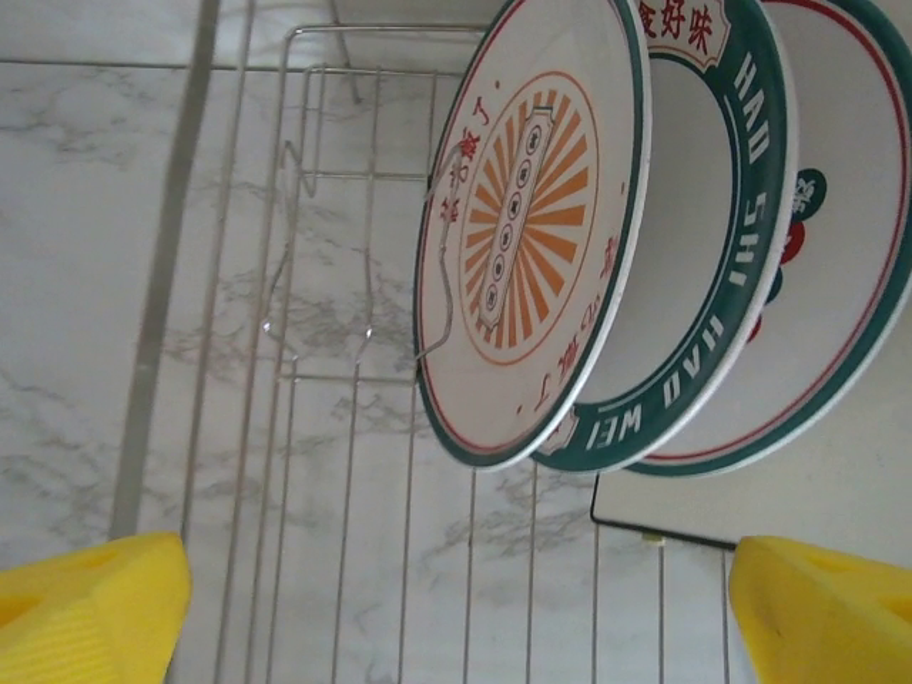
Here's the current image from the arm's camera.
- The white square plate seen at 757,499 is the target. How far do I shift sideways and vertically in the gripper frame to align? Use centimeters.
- You'd move 10.2 cm right and 5.6 cm down.
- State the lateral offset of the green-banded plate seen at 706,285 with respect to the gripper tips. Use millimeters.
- About 73 mm right.
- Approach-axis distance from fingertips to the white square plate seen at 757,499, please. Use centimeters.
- Looks like 8.3 cm.
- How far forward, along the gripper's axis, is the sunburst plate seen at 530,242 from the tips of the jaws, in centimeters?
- Roughly 12.9 cm ahead of the tips.
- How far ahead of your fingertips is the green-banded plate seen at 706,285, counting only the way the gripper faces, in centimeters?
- Estimated 8.9 cm.
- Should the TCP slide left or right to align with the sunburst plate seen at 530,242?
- right
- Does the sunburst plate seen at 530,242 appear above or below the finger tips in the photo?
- The sunburst plate seen at 530,242 appears above the finger tips in the photo.
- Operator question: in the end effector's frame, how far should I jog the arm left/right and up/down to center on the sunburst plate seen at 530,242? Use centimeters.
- Move the gripper 2.5 cm right and 2.1 cm up.
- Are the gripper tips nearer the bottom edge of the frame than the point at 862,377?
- Yes.
